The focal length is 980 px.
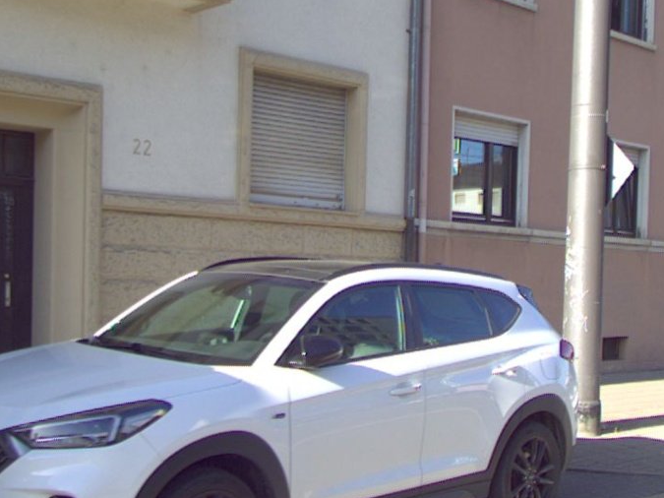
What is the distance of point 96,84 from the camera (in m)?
9.25

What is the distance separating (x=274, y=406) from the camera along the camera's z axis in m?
4.66

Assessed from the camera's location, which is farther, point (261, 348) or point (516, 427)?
point (516, 427)

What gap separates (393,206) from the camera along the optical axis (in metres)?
12.2

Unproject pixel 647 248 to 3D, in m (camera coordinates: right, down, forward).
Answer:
(5.12, 0.01, 16.29)

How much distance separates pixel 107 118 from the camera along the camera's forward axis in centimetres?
935

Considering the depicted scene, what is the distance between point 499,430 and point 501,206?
8.62 metres

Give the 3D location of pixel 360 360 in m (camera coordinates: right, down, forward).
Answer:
(0.15, 0.58, 5.25)

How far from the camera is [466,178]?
13954 mm

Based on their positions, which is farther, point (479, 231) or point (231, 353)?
point (479, 231)

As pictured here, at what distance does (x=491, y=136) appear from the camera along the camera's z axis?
13.7 m

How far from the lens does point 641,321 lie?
635 inches

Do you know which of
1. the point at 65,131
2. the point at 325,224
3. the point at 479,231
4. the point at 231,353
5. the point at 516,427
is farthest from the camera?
the point at 479,231

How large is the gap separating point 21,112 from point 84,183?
2.78ft

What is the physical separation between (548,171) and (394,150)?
10.5 ft

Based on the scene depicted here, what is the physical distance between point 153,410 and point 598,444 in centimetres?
595

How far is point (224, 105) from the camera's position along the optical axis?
10.4 metres

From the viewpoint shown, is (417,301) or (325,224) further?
(325,224)

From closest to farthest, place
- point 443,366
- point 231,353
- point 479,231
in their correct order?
point 231,353 < point 443,366 < point 479,231

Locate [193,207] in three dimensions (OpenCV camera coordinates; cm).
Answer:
(-143, -41, 998)

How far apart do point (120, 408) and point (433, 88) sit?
9137 millimetres

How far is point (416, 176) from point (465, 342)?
661 cm

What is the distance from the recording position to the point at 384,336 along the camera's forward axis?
5.73 metres
